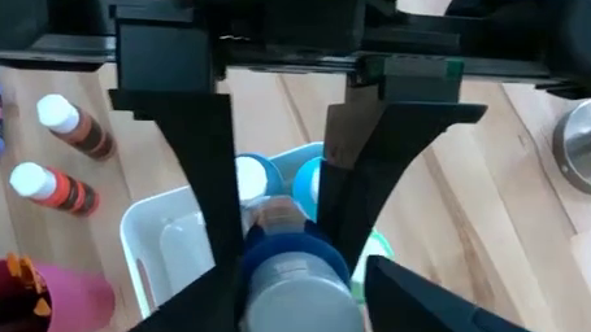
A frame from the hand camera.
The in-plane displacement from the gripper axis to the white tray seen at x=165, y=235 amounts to 0.12 metres left and 0.12 metres down.
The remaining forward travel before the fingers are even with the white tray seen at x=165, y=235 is 0.28 metres.
